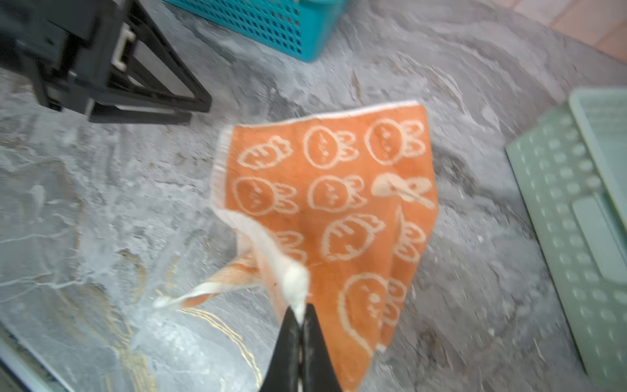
What's the depth to the orange rabbit-print terry towel at pixel x=339, y=189? It may not be in the frame, in which case answer null. 24.5 centimetres
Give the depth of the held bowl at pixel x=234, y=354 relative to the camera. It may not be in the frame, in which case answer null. null
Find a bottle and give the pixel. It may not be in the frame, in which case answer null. null
